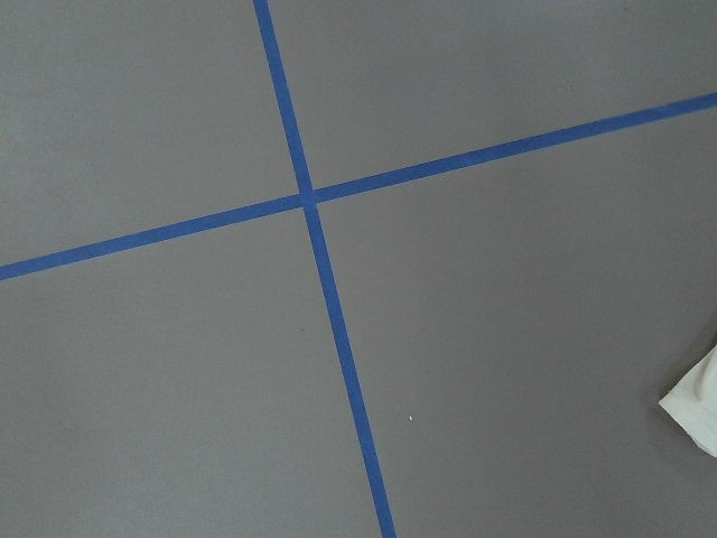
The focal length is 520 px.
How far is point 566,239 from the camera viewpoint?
37.6 centimetres

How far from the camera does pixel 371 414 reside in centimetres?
37.8

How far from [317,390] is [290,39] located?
0.26 meters

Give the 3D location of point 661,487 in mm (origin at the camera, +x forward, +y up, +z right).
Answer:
(376, -156, 219)

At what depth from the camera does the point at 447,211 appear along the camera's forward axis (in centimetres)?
37.7

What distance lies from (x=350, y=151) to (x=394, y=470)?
233 mm

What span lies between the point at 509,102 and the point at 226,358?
0.28 m

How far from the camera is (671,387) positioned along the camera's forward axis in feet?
1.23

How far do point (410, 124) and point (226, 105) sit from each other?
0.13 m

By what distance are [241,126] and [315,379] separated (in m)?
0.19

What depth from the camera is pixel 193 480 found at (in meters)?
0.38

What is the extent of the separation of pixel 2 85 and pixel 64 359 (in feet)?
0.68

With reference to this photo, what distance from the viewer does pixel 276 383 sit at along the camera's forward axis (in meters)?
0.38

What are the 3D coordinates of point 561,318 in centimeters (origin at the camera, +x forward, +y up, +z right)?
(37.6, -3.4, 14.6)

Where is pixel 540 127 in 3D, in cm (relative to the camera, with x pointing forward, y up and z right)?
(37.6, 10.5, 13.1)

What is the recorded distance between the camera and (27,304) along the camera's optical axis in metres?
0.38

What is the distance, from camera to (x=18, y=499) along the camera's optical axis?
1.250ft

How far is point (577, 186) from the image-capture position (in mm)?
376
